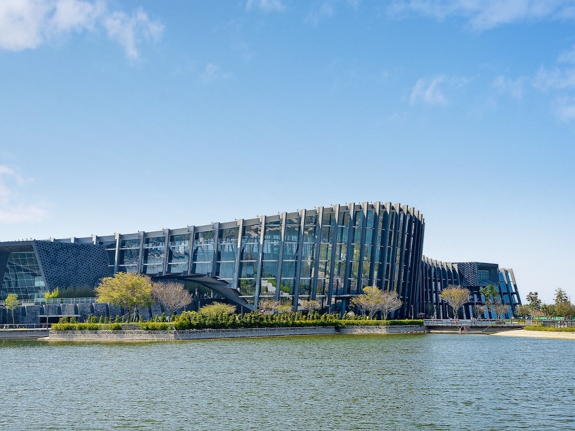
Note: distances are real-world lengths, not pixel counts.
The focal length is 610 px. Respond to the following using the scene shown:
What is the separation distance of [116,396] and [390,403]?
14.2 m

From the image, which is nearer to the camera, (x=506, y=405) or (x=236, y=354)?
(x=506, y=405)

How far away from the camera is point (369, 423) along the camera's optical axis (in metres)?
25.2

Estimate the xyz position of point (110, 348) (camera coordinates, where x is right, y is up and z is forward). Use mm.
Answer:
(-17913, -13441, 61143)

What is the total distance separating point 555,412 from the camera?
2685 cm

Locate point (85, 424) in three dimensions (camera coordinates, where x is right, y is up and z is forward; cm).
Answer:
(-844, -875, 2531)

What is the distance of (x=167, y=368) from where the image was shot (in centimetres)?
4293

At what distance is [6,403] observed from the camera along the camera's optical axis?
30.1m

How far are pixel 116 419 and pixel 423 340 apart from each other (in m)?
51.6

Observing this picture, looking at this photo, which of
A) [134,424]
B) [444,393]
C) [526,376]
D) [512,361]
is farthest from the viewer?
[512,361]

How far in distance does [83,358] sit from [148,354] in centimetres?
551

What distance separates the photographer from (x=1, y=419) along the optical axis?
26373 millimetres

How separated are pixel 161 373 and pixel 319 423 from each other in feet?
59.6

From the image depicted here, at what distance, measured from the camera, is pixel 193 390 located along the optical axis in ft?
110

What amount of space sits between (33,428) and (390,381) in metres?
20.1

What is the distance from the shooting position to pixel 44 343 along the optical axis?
72231 mm

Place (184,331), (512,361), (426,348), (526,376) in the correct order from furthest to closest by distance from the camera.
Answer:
(184,331) > (426,348) > (512,361) > (526,376)

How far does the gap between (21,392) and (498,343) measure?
5262cm

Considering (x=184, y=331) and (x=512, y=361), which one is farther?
(x=184, y=331)

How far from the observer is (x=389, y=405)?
28.8 meters

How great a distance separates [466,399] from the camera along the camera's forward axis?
30.3 meters

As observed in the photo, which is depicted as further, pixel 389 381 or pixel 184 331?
pixel 184 331

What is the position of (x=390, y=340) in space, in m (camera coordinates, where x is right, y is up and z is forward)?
(12.08, -14.74, 72.07)
